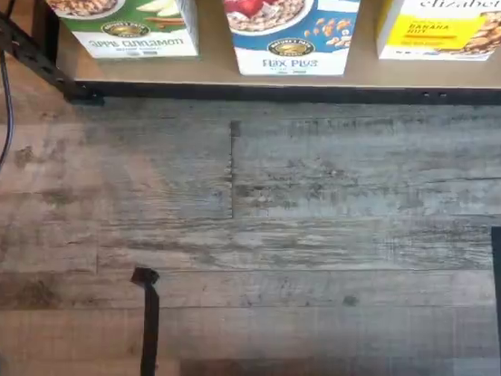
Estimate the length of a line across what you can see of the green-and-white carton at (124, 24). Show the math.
Real size: about 13.5 cm
Edges: (66, 24), (196, 24)
Apparent size = 196 - 66 = 130 px
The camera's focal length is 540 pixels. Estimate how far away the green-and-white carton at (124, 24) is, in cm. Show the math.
Depth = focal length * real size / apparent size = 540 * 13.5 / 130 = 56.1 cm
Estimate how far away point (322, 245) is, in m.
0.721
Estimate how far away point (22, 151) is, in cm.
73.9
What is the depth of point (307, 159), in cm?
73.0
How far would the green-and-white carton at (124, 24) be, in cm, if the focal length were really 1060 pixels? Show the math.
Depth = focal length * real size / apparent size = 1060 * 13.5 / 130 = 110.1 cm
